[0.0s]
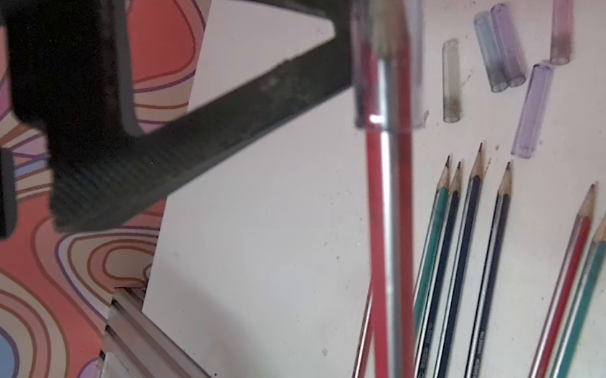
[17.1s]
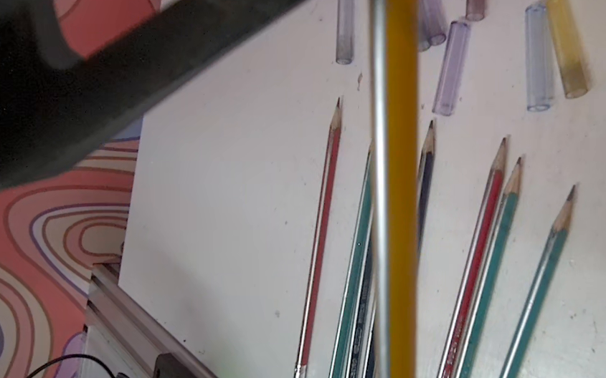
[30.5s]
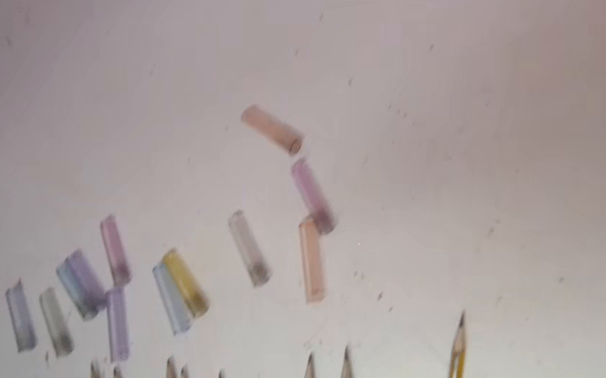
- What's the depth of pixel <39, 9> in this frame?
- 48.4 cm
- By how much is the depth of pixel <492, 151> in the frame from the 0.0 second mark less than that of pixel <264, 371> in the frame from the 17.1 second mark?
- 9.9 cm
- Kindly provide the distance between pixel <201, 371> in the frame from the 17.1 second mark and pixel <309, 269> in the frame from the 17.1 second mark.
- 15.8 cm
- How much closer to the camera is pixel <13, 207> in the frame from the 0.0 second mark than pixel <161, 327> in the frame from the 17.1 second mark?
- 39.9 cm
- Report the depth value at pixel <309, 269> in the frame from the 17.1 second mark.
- 33.3 cm
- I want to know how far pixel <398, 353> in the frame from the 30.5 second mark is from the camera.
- 27.8 cm
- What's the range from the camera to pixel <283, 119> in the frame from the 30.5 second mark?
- 34.4 cm
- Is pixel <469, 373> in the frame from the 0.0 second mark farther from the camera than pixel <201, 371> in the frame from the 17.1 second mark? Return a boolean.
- False
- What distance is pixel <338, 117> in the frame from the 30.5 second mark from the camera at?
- 32.4 cm
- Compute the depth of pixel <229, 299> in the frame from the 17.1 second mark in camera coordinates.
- 40.9 cm
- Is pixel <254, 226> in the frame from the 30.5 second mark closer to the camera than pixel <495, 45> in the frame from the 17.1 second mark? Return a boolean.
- False
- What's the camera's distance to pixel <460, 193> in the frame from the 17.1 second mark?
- 24.9 cm
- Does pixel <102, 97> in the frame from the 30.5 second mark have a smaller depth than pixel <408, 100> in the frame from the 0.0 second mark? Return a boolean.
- False
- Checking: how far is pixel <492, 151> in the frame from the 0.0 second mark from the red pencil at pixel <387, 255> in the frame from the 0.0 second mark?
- 20.9 cm
